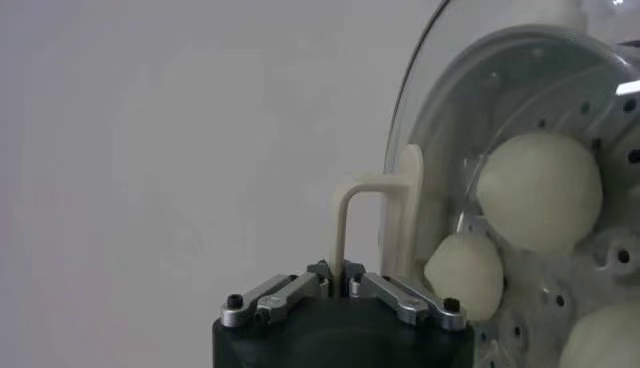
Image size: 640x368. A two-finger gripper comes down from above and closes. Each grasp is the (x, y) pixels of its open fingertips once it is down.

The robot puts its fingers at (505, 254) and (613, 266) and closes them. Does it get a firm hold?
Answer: No

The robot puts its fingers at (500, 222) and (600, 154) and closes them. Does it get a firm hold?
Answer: Yes

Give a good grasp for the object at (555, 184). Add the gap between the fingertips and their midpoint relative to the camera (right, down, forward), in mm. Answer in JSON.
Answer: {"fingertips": [[526, 261], [560, 123]], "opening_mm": 87, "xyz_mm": [135, 6, 198]}

